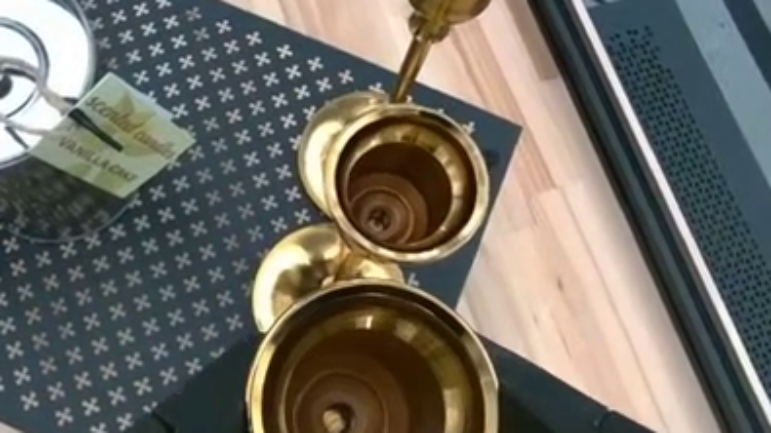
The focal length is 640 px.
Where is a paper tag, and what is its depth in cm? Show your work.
Pixel: (116, 141)
Opposite edges: (80, 178), (155, 104)
Size in the image = √((155 − 80)² + (178 − 104)²) = 105 px
Real size ≈ 3.6 cm
Depth = focal length × real size ÷ size in the image = 640 × 3.6 ÷ 105 = 21.9 cm
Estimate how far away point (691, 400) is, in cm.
41.9
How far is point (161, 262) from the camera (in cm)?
28.1
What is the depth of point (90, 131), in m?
0.196
